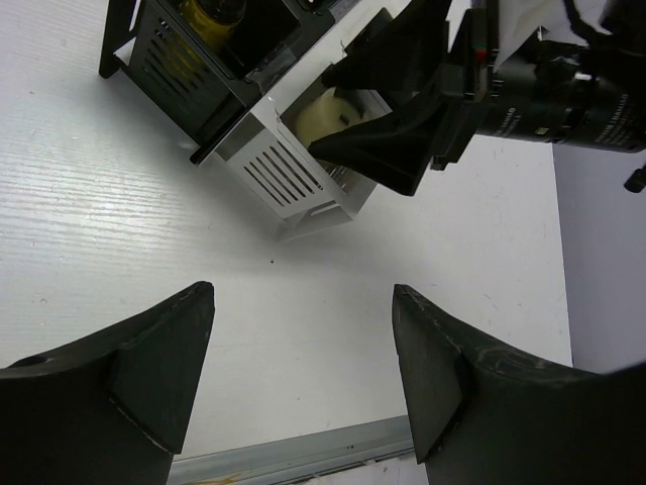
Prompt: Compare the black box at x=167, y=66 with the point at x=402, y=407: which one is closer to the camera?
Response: the black box at x=167, y=66

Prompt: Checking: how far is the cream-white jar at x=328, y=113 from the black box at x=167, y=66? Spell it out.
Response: thirteen centimetres

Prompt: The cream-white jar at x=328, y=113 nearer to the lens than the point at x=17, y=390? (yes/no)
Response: no

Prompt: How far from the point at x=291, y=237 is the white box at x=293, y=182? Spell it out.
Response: nine centimetres

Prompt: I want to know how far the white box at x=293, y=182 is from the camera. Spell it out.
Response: thirty-two centimetres

